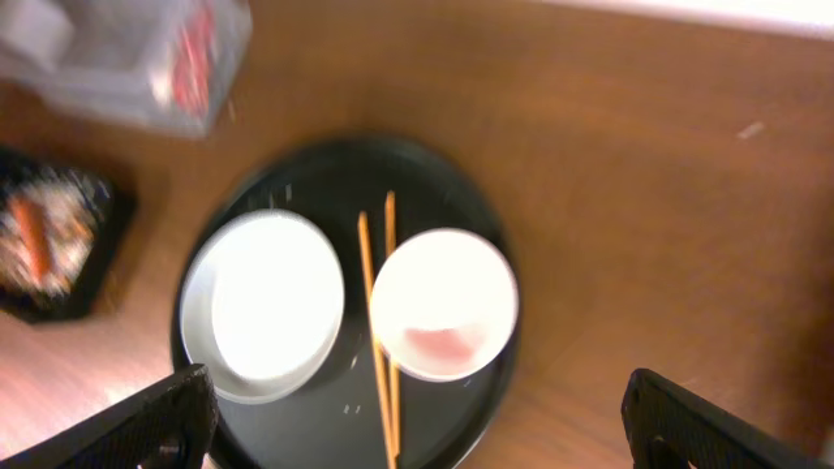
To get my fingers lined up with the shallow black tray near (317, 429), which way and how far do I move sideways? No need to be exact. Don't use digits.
Nine centimetres to the left

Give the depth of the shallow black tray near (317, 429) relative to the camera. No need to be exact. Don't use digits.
Thirty-nine centimetres

